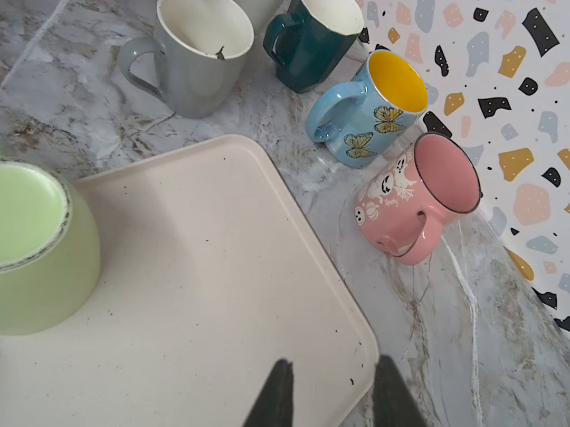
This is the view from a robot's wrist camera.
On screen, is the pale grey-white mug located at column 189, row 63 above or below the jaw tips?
Above
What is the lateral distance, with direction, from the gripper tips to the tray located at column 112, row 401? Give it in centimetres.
Left by 15 centimetres
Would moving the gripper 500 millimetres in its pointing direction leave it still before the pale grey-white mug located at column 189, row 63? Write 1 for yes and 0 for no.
0
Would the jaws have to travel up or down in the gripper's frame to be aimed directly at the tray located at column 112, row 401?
Down
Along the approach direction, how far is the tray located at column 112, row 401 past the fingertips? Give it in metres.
0.09 metres
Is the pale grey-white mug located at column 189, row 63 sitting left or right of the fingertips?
Left
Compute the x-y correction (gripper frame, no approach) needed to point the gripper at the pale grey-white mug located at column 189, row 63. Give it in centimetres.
Left by 12 centimetres / up by 3 centimetres
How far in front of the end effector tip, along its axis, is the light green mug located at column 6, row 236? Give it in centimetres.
8 centimetres
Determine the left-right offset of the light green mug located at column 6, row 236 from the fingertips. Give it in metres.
Left by 0.16 metres
